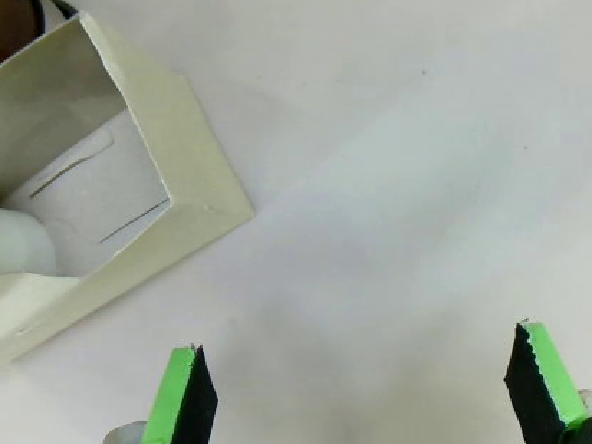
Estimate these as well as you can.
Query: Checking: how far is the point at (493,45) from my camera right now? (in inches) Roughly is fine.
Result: About 9 inches
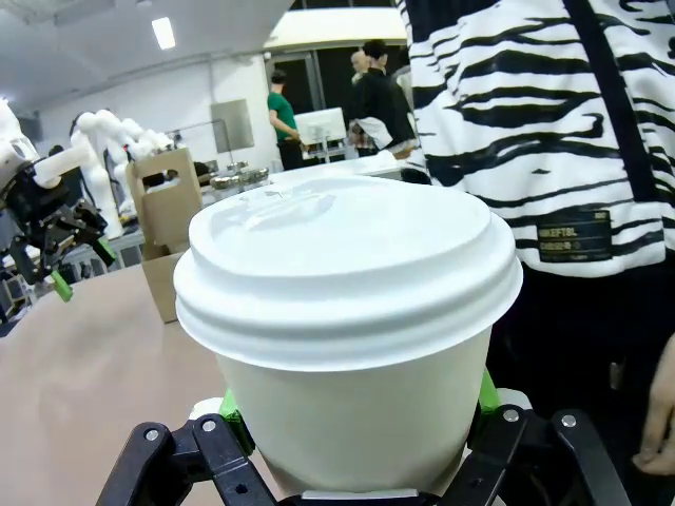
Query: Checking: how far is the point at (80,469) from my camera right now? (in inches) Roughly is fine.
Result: About 10 inches
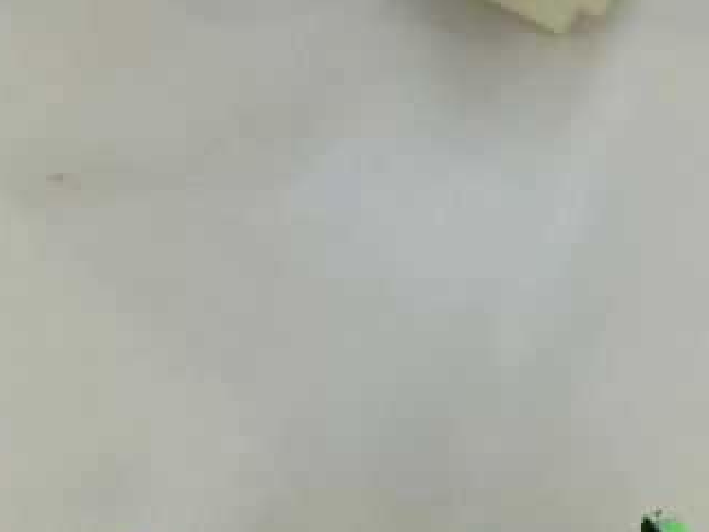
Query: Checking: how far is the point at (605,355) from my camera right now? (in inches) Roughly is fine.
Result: About 13 inches
